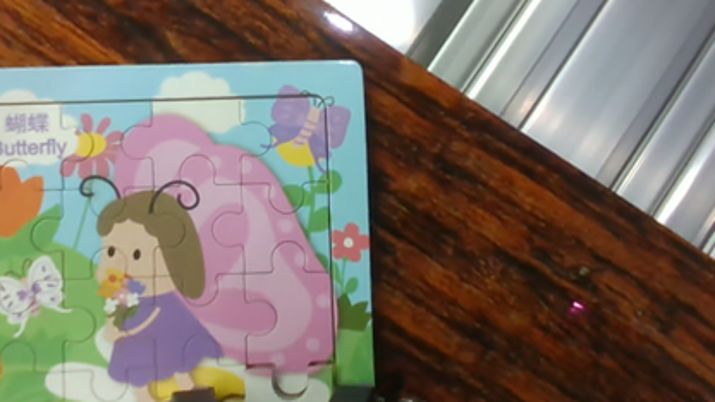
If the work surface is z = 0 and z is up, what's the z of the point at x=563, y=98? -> approximately 0.0 inches
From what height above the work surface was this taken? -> approximately 10.8 inches
